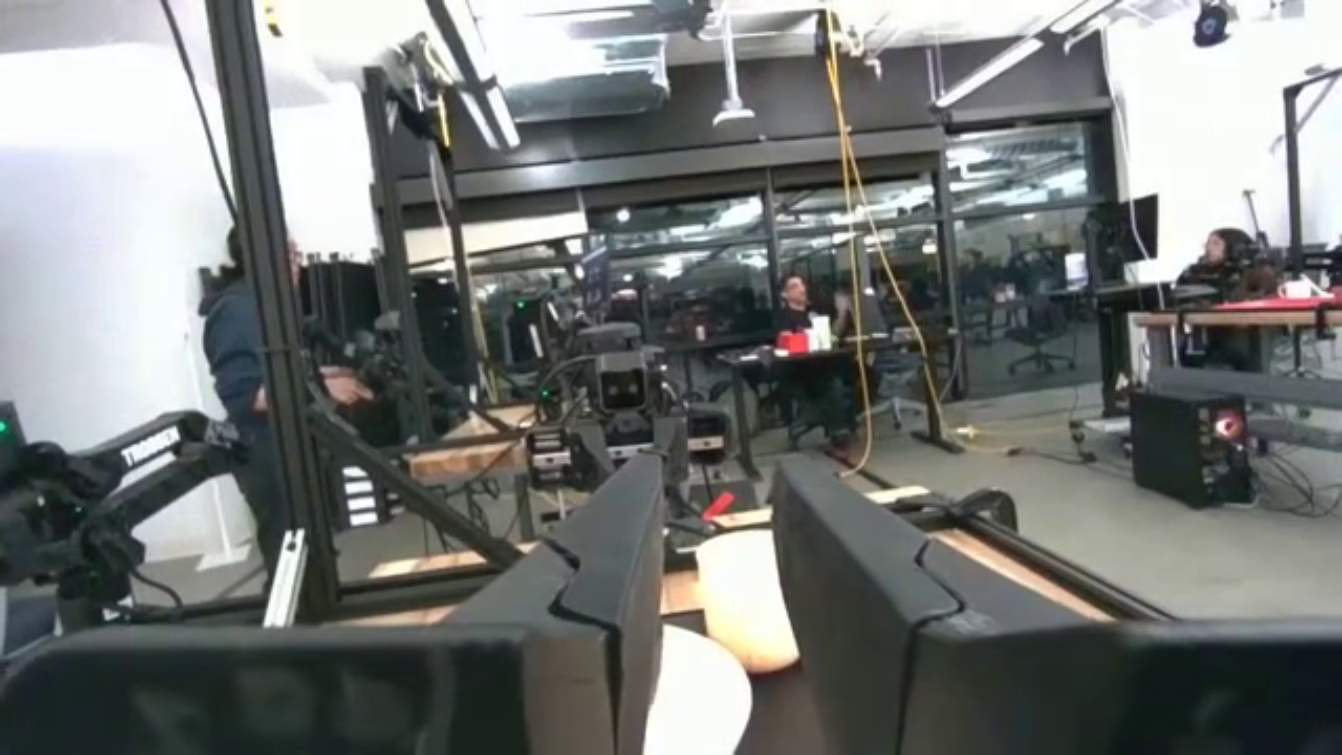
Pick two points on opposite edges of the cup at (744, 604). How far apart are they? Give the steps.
True size ≈ 10.7 cm
Edges: (728, 533), (759, 672)
Size in pixels = √((759 − 728)² + (672 − 533)²) = 142 px
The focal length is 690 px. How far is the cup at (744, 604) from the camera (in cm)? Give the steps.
Distance = focal length × true size ÷ size in pixels = 690 × 10.7 ÷ 142 = 52.0 cm
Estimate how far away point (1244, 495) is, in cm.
311.8
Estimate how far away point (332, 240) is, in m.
3.62
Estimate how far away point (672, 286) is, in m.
4.58
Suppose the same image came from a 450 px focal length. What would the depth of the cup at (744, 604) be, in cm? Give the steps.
Distance = focal length × true size ÷ size in pixels = 450 × 10.7 ÷ 142 = 33.9 cm
